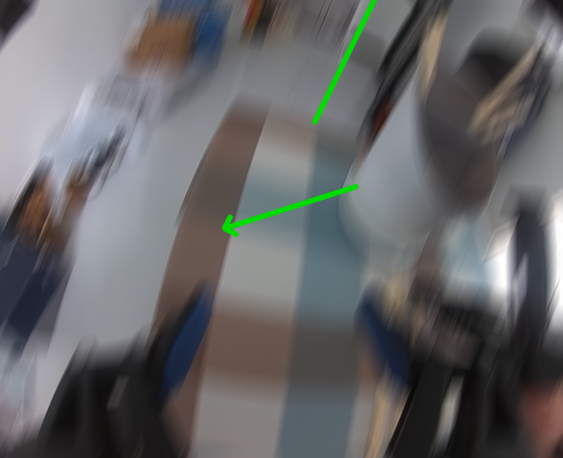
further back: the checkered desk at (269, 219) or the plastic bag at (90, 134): plastic bag
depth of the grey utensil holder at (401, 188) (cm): 15.1
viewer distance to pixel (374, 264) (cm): 20.7
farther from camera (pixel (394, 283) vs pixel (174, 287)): pixel (394, 283)
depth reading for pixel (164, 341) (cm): 7.0
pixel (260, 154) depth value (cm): 22.6
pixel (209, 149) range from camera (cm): 21.6
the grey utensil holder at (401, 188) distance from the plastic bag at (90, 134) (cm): 73.5
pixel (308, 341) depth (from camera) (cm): 16.1
